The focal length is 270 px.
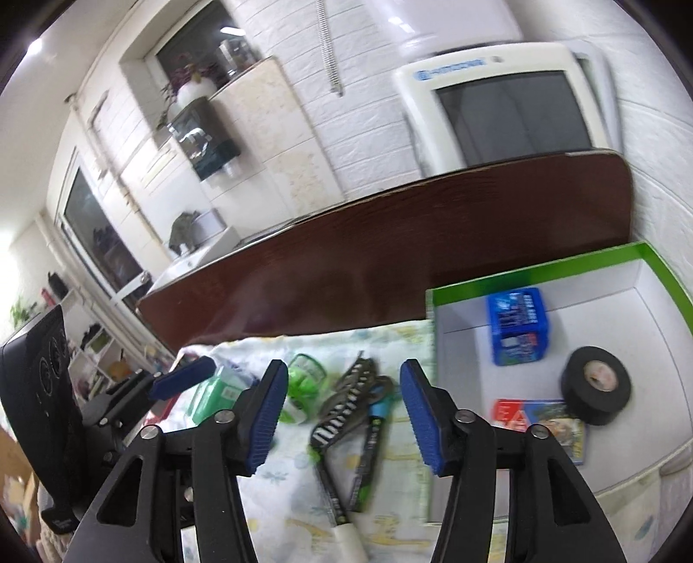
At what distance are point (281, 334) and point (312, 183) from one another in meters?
0.559

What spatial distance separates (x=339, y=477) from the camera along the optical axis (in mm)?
213

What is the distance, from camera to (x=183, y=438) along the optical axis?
0.219 ft

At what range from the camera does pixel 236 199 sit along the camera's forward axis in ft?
2.756

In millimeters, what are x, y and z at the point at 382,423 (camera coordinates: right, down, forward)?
(36, 122, 233)

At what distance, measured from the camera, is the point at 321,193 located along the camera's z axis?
2.576 ft

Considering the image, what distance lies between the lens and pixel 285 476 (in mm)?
233

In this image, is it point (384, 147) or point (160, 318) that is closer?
point (160, 318)

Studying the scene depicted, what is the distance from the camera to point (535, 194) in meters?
0.175

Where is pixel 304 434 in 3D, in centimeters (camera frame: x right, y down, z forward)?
(-4.5, 15.5, 26.9)

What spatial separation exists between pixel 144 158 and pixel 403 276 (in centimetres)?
113.0

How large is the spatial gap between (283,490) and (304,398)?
0.356 ft

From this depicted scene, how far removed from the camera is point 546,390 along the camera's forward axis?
0.181 meters

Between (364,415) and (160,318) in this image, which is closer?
(364,415)

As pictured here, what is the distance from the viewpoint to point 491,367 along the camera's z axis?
0.751 feet

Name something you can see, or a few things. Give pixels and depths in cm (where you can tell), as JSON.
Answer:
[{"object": "blue box", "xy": [517, 327], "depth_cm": 19.1}, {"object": "red card pack", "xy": [561, 419]}, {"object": "green-edged box", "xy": [533, 271], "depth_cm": 21.0}, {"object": "black tape roll", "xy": [595, 386]}]

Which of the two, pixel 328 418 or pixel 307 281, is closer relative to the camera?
pixel 328 418

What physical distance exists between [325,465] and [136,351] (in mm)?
2489
